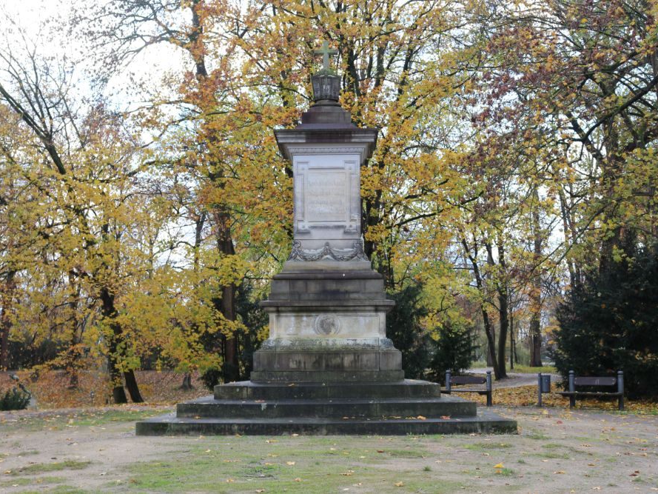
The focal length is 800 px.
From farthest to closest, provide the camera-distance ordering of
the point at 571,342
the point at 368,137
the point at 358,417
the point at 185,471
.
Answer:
the point at 571,342
the point at 368,137
the point at 358,417
the point at 185,471

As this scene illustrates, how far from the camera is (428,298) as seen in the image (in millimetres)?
25733

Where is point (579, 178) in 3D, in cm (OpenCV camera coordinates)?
(639, -175, 2029)

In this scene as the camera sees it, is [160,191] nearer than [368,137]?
No

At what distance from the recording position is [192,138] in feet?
72.5

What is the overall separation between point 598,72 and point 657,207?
4.71m

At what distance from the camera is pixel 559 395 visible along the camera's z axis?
22600mm

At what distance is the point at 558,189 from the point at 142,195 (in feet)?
39.8

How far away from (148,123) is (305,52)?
451 cm

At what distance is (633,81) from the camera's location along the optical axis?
22.3 m

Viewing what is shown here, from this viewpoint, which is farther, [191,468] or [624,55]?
[624,55]

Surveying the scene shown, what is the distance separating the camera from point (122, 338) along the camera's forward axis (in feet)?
72.5

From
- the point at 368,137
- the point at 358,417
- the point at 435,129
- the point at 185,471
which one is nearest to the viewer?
the point at 185,471

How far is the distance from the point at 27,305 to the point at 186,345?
5.41m

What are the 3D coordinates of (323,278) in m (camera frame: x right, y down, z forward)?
(-0.09, 0.51, 13.28)

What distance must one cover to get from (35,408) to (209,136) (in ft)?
28.7

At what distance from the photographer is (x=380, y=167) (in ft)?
66.1

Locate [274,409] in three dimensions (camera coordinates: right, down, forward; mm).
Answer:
(-764, 2293, 11350)

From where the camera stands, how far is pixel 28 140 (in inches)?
896

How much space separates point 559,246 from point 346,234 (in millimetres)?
8709

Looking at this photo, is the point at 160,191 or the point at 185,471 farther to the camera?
the point at 160,191

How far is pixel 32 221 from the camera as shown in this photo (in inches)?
850

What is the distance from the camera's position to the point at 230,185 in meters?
20.3
